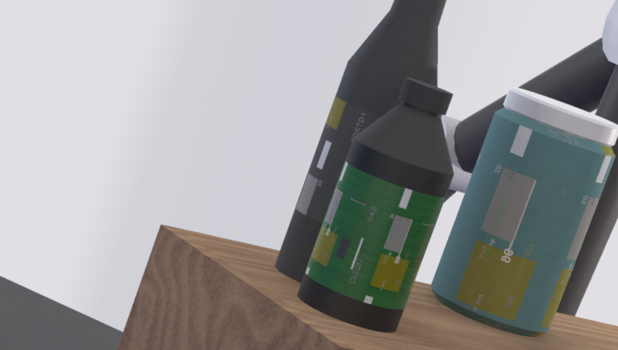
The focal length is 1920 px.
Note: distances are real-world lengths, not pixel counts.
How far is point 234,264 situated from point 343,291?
0.287 ft

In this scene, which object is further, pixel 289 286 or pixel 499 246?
pixel 499 246

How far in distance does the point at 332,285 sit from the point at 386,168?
0.08 meters

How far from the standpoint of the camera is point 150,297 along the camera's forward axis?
3.986 ft

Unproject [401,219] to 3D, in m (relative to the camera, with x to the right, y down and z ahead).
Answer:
(0.054, 0.026, 1.121)

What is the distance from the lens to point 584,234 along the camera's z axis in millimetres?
1295

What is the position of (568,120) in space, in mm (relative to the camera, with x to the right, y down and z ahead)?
(170, -36, 1262)

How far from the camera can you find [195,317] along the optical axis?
3.841 ft

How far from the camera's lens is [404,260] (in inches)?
44.46

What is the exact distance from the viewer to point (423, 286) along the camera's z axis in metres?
1.34

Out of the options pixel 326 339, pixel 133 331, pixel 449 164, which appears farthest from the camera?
pixel 133 331

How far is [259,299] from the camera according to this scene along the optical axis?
3.684 feet

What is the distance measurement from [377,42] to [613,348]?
32.4 centimetres

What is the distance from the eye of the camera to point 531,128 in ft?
4.15

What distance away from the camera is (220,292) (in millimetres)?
1156

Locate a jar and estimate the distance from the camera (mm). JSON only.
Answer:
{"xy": [525, 214], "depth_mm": 1267}

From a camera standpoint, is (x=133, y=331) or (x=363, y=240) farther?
(x=133, y=331)

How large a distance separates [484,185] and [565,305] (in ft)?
1.56
